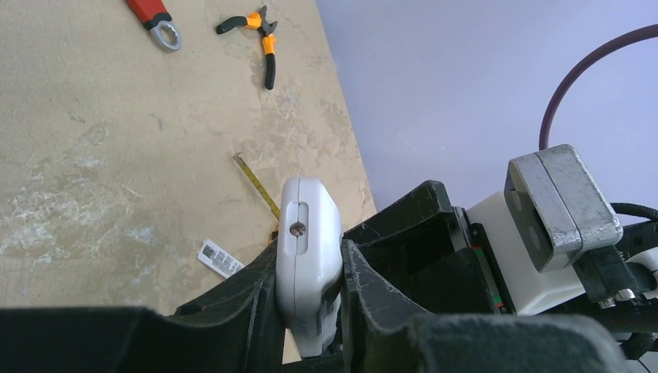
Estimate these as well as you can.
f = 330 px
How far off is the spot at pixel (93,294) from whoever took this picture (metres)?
0.245 metres.
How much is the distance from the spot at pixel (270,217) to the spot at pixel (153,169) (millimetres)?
168 millimetres.
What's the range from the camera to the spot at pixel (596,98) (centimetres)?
60.1 centimetres.
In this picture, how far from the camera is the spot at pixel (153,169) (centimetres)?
30.6 centimetres.
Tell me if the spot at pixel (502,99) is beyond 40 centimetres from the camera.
Yes.
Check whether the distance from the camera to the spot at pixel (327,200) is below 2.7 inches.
No.
